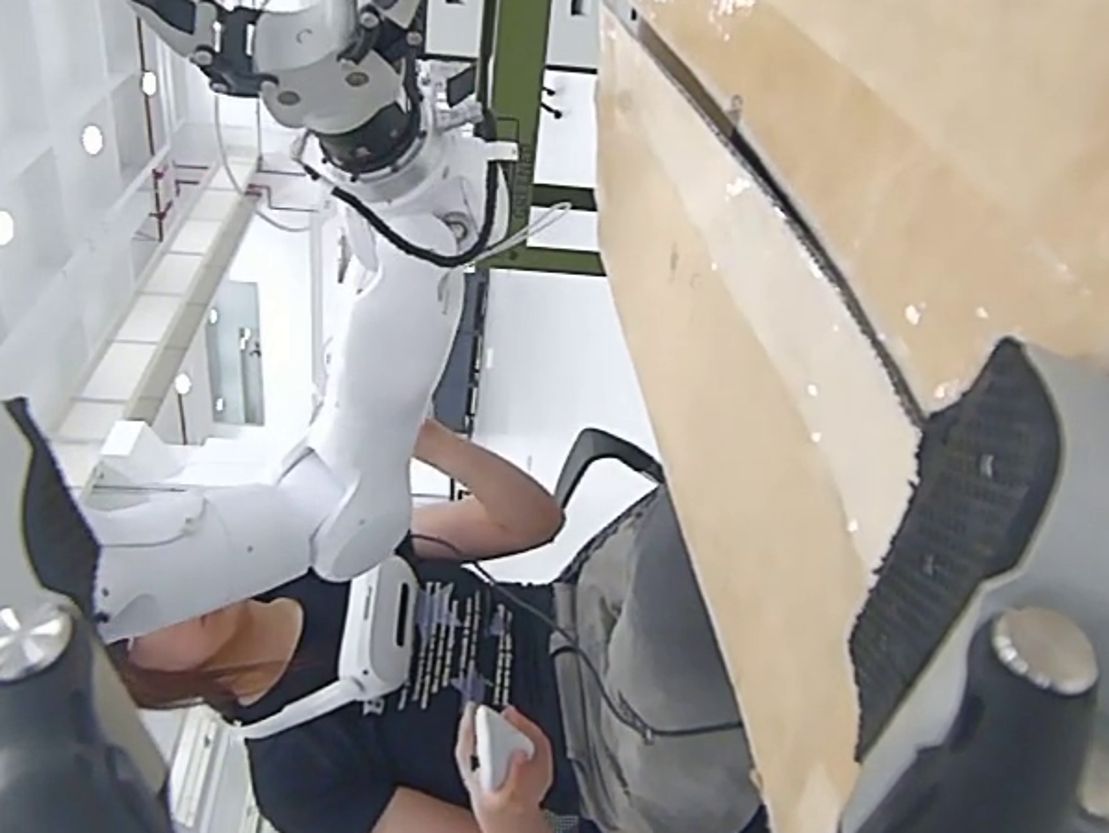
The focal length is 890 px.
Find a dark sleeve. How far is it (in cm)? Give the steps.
Pixel: (321, 787)
Endpoints: (251, 748), (382, 813)
Size in pixels = sqrt((382 - 251)^2 + (813 - 748)^2) = 146 px
Real size ≈ 15.0 cm
Depth = focal length * real size / size in pixels = 890 * 15.0 / 146 = 91.4 cm
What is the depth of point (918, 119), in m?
0.13
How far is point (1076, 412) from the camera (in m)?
0.08
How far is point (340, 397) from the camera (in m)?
0.64
